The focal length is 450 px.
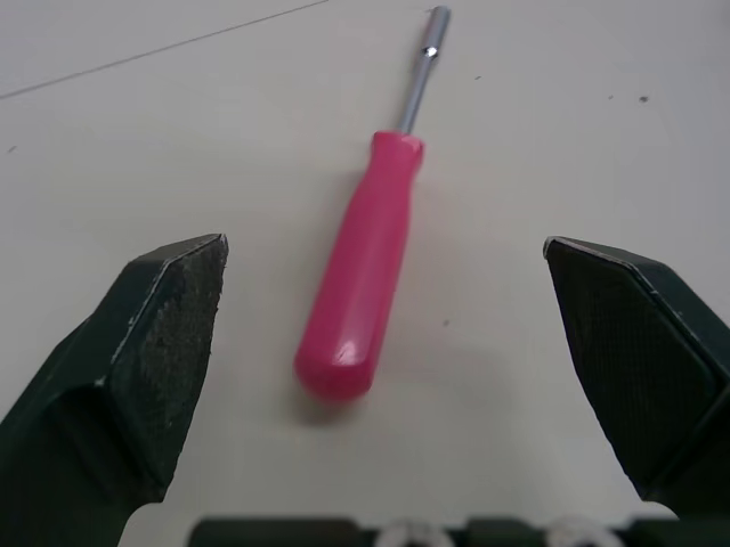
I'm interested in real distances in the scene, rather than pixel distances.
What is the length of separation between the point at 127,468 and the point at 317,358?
5.3 centimetres

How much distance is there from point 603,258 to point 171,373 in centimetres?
7.3

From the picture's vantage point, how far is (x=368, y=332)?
114 millimetres

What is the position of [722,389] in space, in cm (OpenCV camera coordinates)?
(4.4, 1.4, 5.4)

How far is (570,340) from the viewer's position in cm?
8.8

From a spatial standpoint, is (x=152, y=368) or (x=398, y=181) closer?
(x=152, y=368)

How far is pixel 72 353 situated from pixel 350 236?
85 mm

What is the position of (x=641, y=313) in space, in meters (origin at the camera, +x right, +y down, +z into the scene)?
(0.041, 0.006, 0.066)

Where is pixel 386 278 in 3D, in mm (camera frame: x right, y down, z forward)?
(6, 2, 124)

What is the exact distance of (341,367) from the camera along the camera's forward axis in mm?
109

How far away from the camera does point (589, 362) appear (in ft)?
0.262

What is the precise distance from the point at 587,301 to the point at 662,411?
0.023 m

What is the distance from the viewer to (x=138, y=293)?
6.4 cm

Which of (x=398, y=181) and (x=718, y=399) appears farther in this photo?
(x=398, y=181)

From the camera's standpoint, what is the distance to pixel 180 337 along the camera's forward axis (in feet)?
0.235

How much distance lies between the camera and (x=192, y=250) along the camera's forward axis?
79mm

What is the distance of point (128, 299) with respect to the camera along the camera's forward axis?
63mm

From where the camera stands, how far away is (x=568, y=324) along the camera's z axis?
0.089m

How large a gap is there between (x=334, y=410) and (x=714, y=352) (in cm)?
9.0

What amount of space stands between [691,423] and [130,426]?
7.4cm

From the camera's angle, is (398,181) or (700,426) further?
(398,181)
